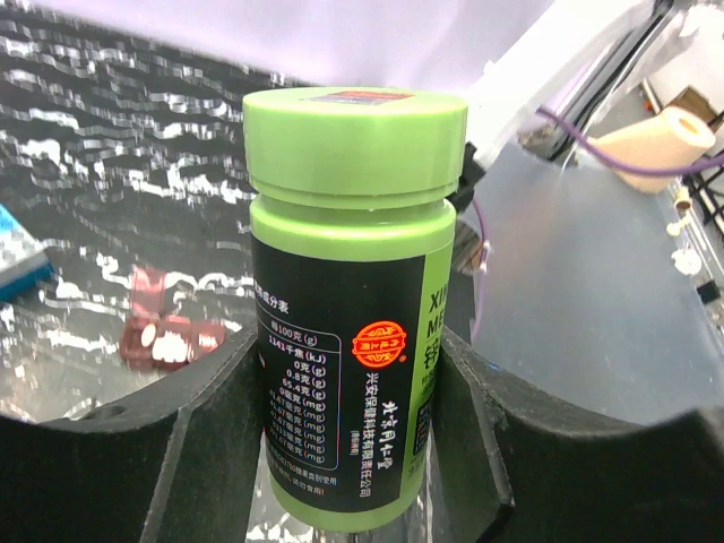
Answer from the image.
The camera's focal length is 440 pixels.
I need to know which of the point at (235,165) and the point at (26,220) is farther from the camera.
The point at (235,165), by depth.
Tell me how far into the scene the point at (518,371) sits, measured from the camera.
Around 49.1 centimeters.
Please verify whether the lens is less than 4.1 centimeters from the point at (393,241). Reply YES or NO.
NO
